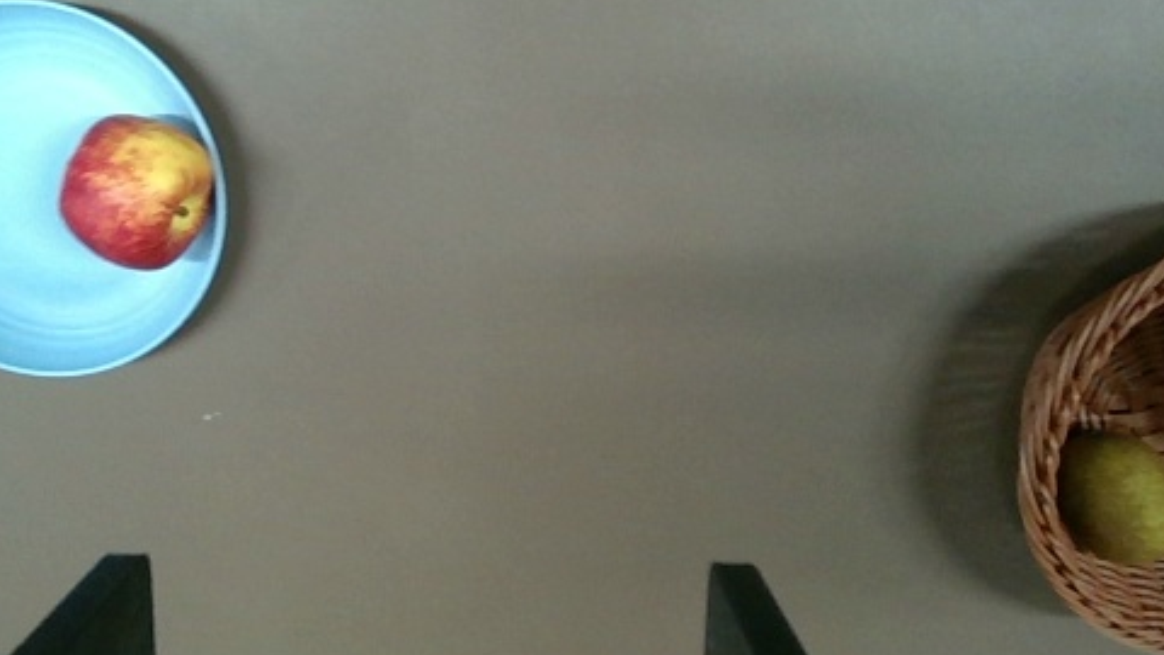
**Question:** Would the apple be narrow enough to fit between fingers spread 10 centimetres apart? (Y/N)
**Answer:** Y

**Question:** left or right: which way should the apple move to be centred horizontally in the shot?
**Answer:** right

